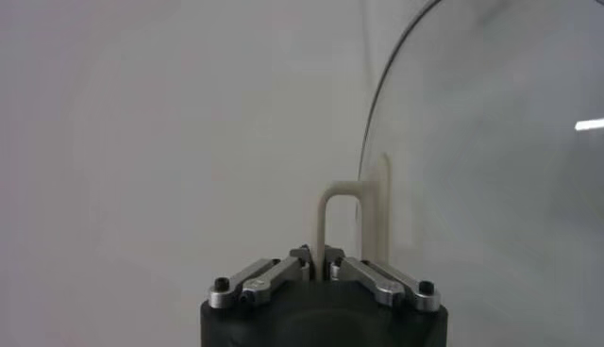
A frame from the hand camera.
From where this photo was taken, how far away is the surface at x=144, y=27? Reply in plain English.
Seen from the camera, the surface at x=144, y=27 lies at a depth of 527 millimetres.
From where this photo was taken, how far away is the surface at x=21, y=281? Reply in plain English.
Seen from the camera, the surface at x=21, y=281 lies at a depth of 538 millimetres.
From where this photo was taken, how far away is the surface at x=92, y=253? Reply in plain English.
Seen from the camera, the surface at x=92, y=253 lies at a depth of 541 millimetres.
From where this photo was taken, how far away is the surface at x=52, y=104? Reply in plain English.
Seen from the camera, the surface at x=52, y=104 lies at a depth of 525 millimetres.
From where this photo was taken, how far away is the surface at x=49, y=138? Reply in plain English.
Seen from the camera, the surface at x=49, y=138 lies at a depth of 528 millimetres.
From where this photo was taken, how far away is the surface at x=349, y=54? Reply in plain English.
Seen from the camera, the surface at x=349, y=54 lies at a depth of 538 millimetres.
